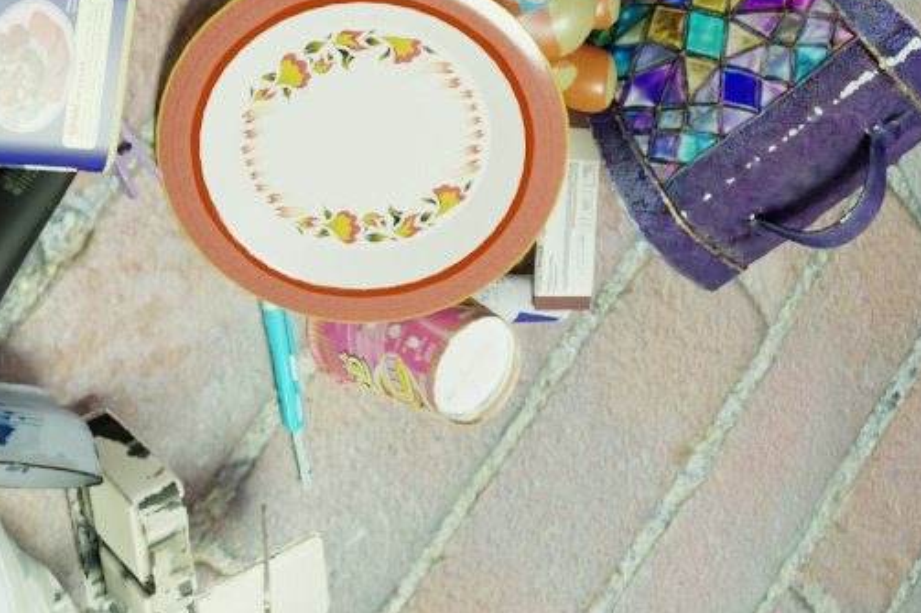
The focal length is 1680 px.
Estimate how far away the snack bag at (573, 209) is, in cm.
113.2
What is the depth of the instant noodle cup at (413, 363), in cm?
103.2
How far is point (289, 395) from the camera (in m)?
1.033
